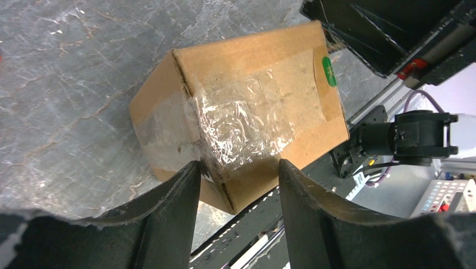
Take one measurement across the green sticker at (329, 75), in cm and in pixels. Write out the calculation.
True size ~ 2.3 cm
Opposite edges: (324, 57), (333, 86)
Size in pixels = sqrt((333 - 324)**2 + (86 - 57)**2) = 30 px
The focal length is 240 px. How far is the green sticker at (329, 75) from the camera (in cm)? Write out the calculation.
Distance from the camera = focal length * true size / size in pixels = 240 * 2.3 / 30 = 18.4 cm
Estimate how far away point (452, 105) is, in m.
0.621
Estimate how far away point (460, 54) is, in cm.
12.6
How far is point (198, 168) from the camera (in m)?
0.135
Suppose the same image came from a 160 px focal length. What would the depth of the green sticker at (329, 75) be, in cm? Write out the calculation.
Distance from the camera = focal length * true size / size in pixels = 160 * 2.3 / 30 = 12.3 cm
